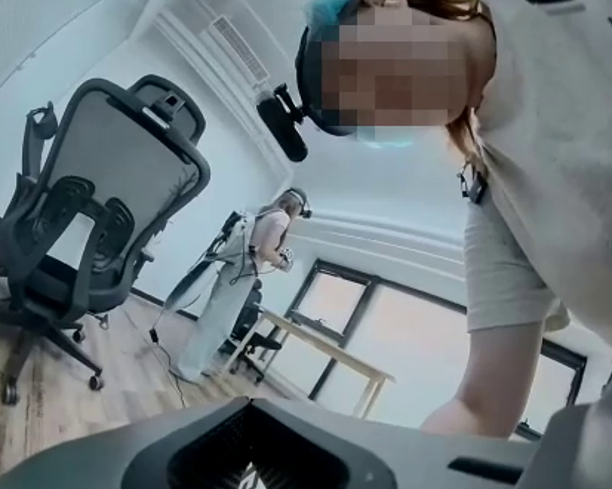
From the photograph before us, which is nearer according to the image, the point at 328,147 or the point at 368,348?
the point at 368,348

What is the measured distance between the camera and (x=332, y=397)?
7.145ft

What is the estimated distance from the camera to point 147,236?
65.5 centimetres

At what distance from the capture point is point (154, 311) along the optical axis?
2.184m

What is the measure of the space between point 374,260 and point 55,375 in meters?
2.967

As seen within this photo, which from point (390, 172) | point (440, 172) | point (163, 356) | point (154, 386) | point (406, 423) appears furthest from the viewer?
point (390, 172)

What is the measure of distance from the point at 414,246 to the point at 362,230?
563 millimetres

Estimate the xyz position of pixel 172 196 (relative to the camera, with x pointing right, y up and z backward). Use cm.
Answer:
(-44.1, 18.1, -67.9)

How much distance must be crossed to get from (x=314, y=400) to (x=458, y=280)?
79.46 inches

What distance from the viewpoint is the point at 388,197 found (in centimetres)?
294.7

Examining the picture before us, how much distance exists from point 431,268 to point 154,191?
2519 millimetres

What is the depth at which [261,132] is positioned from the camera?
3.078 metres

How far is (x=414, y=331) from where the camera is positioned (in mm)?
2329

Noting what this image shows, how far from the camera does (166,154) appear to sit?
0.626 m

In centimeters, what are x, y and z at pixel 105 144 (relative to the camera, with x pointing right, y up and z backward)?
(-57.5, 34.0, -49.9)

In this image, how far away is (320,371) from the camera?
7.840 ft

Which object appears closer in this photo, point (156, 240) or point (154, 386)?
point (154, 386)

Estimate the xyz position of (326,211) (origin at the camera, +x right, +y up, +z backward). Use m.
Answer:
(0.254, 0.405, -2.798)

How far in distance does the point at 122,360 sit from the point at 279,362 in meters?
2.096

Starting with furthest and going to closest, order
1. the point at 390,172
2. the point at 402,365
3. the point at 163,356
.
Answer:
the point at 390,172
the point at 402,365
the point at 163,356

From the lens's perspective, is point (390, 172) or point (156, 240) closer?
point (156, 240)

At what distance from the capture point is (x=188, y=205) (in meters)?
2.674

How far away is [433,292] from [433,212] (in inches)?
35.56
